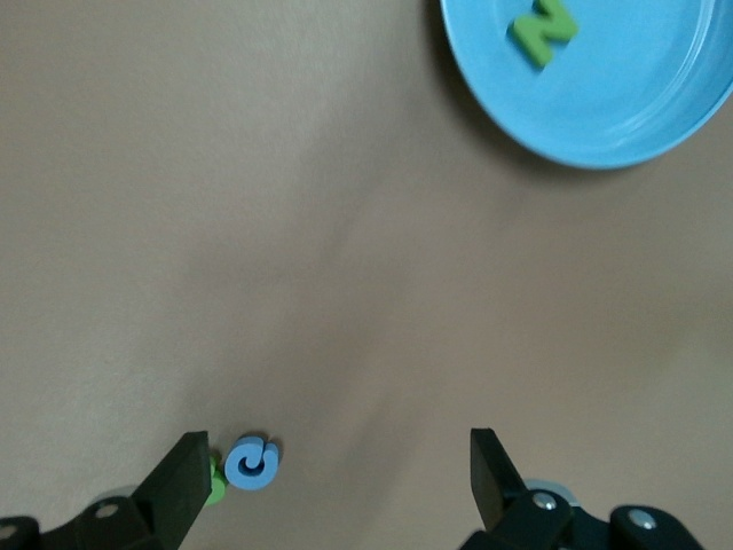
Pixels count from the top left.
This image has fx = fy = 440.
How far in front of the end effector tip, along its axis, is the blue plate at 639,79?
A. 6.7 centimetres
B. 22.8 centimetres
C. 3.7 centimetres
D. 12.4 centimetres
D.
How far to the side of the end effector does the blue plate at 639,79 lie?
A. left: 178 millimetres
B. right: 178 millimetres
B.
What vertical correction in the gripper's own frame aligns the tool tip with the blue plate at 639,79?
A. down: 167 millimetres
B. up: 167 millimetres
B.
